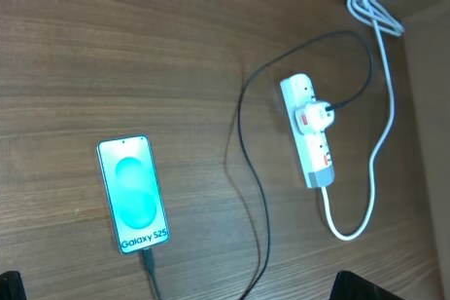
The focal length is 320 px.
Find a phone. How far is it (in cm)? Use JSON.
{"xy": [124, 154], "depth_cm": 41.4}
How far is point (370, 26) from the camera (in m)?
0.752
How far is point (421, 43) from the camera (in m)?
0.773
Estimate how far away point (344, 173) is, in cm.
64.1
